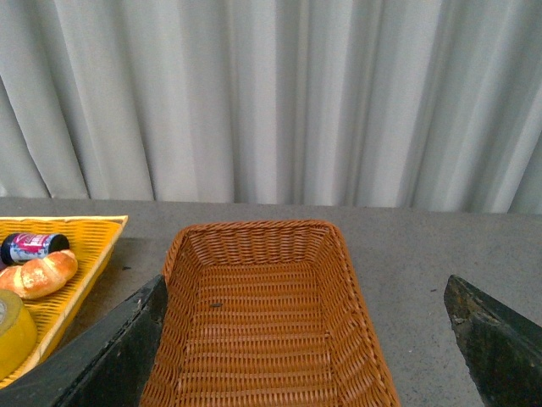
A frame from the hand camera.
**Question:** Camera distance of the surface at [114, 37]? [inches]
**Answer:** about 22.0 inches

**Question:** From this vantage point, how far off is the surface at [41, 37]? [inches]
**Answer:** about 22.9 inches

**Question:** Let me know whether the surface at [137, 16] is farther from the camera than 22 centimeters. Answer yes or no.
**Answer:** yes

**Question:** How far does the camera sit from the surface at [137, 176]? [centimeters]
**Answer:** about 69.2 centimeters

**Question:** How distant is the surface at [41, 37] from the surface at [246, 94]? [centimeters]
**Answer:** about 36.7 centimeters

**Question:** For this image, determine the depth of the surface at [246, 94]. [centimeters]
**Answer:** about 61.9 centimeters

